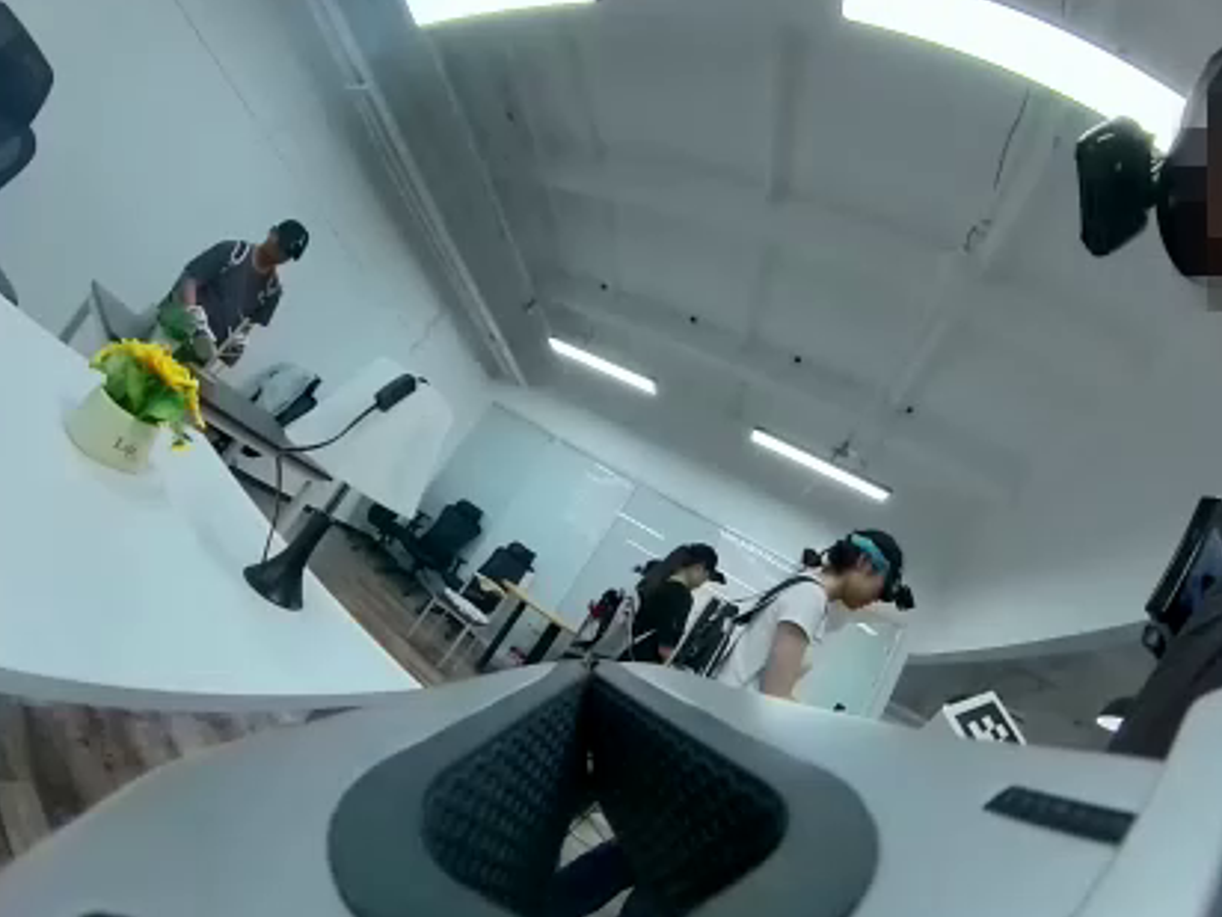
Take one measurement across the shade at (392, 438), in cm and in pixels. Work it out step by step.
Physical span ≈ 18.5 cm
Edges: (322, 393), (434, 465)
Span in the image = √((434 − 322)² + (465 − 393)²) = 133 px
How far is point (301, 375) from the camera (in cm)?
340.4
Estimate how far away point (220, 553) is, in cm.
53.4
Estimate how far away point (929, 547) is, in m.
3.951
